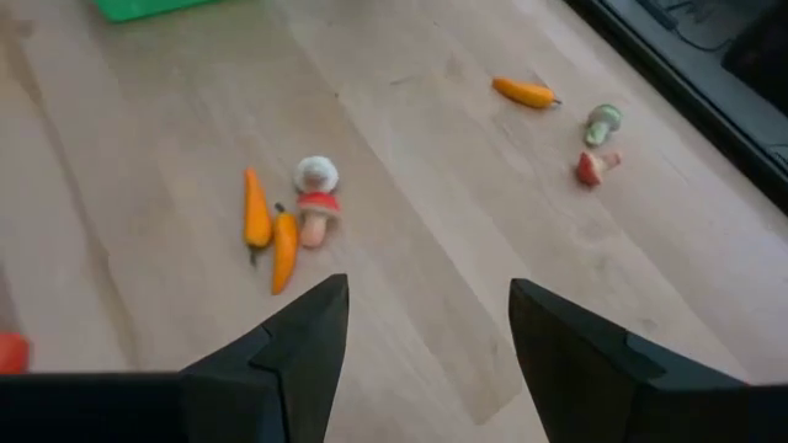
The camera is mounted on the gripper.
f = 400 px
[request] What lateral offset separates the mushroom at (318, 185) from the gripper's fingertips?
A. right: 64 millimeters
B. left: 64 millimeters
[reply] B. left: 64 millimeters
[request] What's the remaining forward stroke to the mushroom at (318, 185)?
A. 885 millimeters
B. 290 millimeters
C. 166 millimeters
D. 506 millimeters
[reply] C. 166 millimeters
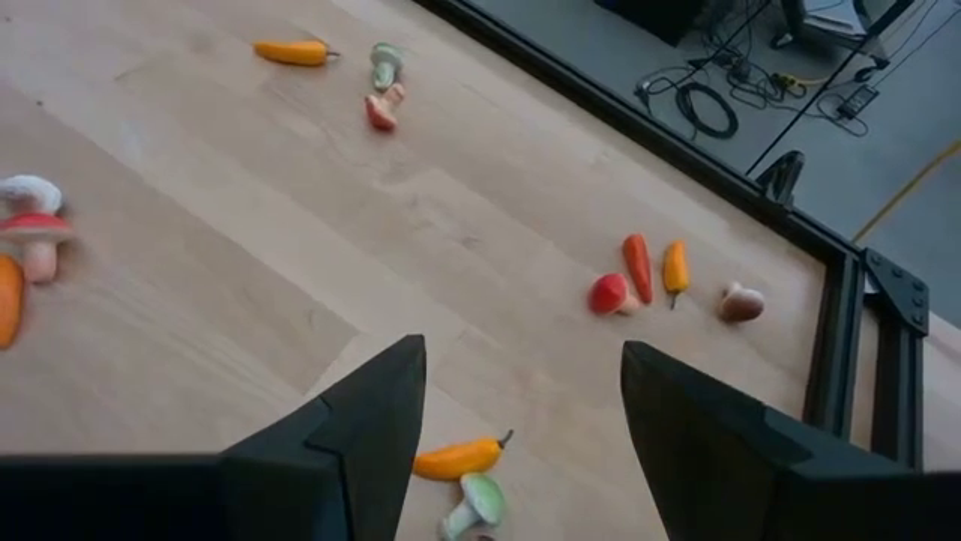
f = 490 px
[request] What lateral offset separates the orange pepper at (457, 456) from the gripper's fingertips?
A. left: 25 millimeters
B. right: 25 millimeters
[reply] A. left: 25 millimeters
[request] What's the remaining forward stroke to the orange pepper at (457, 456)?
A. 205 millimeters
B. 113 millimeters
[reply] B. 113 millimeters
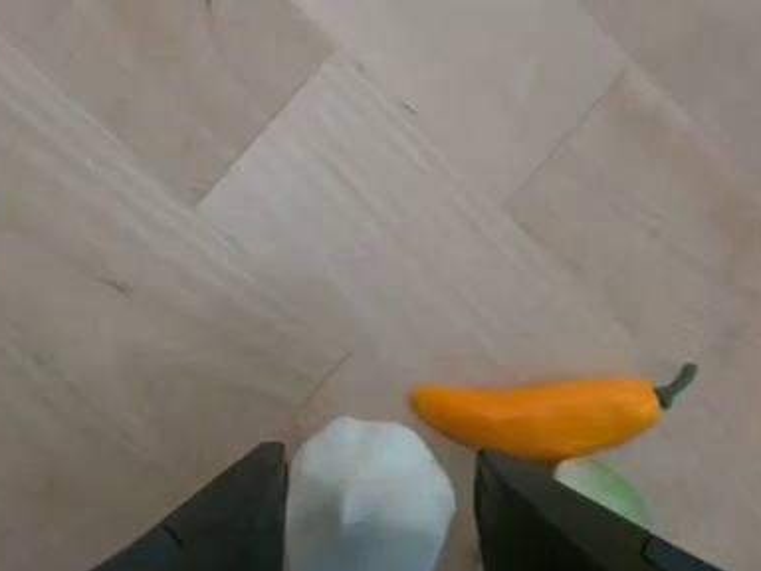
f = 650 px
[request] What lateral offset separates the orange pepper at (543, 415) from the gripper's fingertips?
A. right: 36 millimeters
B. left: 36 millimeters
[reply] A. right: 36 millimeters
[request] What's the remaining forward stroke to the orange pepper at (543, 415)?
A. 19 millimeters
B. 29 millimeters
[reply] B. 29 millimeters
